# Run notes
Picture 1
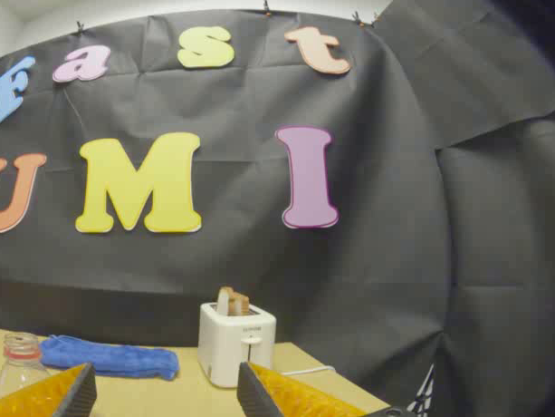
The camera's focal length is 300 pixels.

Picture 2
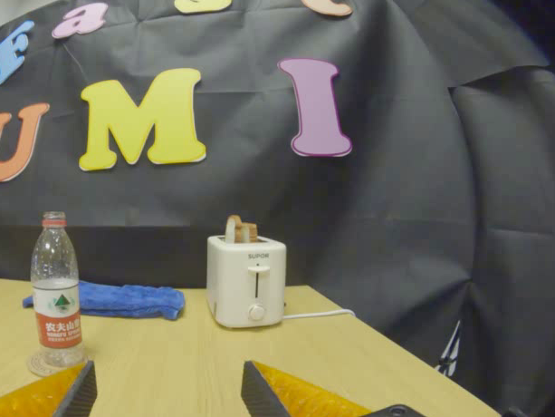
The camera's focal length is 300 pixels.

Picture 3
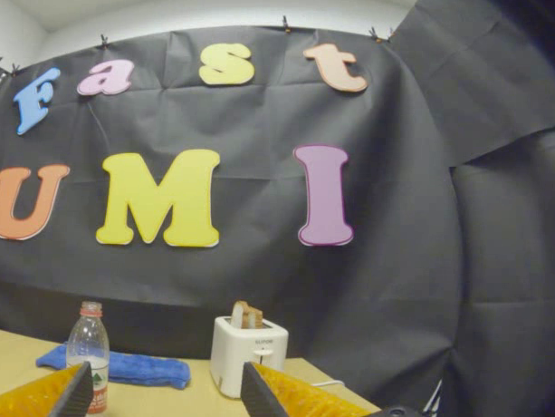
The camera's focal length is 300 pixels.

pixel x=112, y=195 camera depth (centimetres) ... 71.3
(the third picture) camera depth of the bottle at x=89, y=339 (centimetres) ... 27.0
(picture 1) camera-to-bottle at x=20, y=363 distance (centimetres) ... 11.7
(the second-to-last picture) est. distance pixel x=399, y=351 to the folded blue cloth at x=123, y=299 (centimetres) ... 52.8
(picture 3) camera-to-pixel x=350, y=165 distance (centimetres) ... 81.9
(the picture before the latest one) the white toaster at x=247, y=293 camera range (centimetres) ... 45.2
